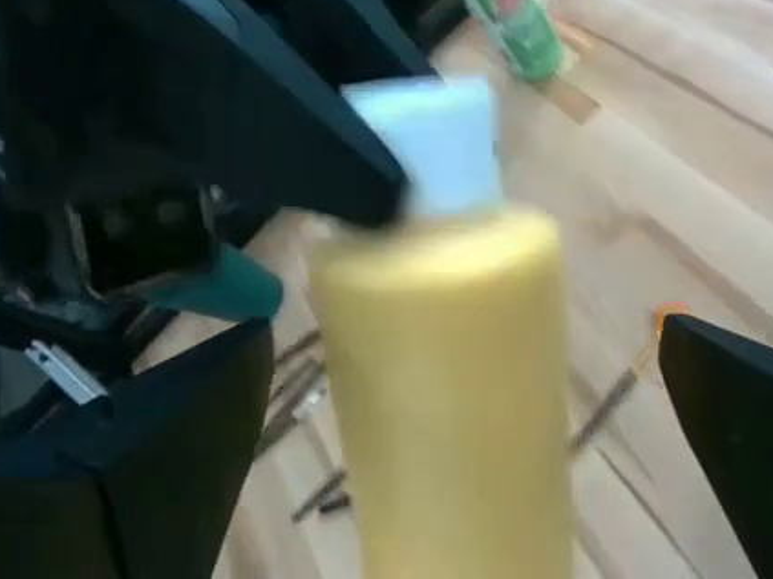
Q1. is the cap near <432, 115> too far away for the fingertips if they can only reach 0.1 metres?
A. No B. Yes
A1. A

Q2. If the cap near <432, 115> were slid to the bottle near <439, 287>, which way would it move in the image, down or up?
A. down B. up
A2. A

